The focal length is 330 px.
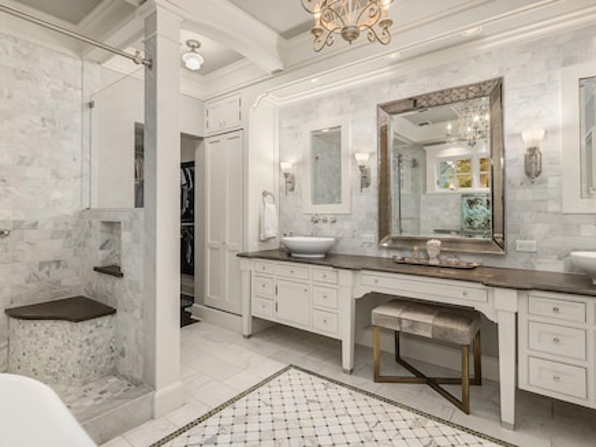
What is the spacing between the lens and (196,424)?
1930 millimetres

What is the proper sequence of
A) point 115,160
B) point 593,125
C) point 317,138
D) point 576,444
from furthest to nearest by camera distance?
point 317,138 → point 115,160 → point 593,125 → point 576,444

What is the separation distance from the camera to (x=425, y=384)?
2529 millimetres

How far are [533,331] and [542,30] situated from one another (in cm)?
205

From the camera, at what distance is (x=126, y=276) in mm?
2216

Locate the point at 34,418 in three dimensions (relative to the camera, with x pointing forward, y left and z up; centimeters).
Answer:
(116, 101, -75)

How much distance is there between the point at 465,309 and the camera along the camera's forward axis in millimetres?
2684

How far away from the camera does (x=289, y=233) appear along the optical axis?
12.4ft

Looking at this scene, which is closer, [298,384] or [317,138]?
[298,384]

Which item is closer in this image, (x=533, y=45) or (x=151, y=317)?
(x=151, y=317)

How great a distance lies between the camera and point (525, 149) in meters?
2.54

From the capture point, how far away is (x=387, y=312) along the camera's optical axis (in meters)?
2.45

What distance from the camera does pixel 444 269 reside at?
2457mm

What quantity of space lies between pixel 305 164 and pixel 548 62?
2.10 meters

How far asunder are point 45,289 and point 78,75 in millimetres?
1885

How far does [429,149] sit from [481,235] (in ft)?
2.70

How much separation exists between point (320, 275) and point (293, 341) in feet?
3.11

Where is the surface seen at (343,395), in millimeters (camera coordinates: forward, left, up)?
(2331, -306, -1207)

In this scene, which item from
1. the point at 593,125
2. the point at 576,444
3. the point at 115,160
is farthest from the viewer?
the point at 115,160

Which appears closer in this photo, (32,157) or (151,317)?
(151,317)

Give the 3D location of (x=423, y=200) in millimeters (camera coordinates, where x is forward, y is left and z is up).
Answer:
(2958, -1065, 201)

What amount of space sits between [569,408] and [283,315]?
2051 millimetres

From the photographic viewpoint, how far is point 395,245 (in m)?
3.04
